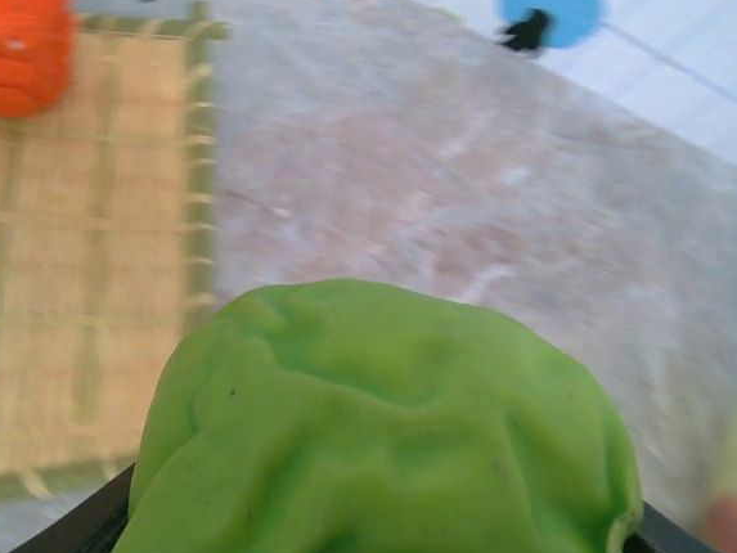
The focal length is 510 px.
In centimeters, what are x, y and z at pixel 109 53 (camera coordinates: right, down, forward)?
(-12.0, -10.4, 23.1)

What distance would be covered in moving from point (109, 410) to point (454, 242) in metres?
0.199

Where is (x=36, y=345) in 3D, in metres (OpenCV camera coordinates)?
(-0.122, 0.025, 0.179)

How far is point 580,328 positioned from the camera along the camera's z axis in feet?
1.038

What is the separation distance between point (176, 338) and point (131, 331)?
1.7cm

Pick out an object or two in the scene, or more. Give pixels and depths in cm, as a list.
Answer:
- green fruit [382, 450]: 5.7 cm

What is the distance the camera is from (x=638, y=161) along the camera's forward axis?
41.9 cm

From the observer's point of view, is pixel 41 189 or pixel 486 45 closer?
pixel 41 189

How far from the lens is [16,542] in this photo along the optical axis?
0.163m

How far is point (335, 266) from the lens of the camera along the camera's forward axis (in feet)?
0.840

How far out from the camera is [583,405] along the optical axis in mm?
65

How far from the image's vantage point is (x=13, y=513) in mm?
165

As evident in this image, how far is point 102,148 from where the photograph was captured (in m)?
0.217

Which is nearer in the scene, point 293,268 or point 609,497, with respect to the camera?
point 609,497

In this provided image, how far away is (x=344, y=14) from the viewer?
33.0 cm

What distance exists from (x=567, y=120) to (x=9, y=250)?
376 mm

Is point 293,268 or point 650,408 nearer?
point 293,268
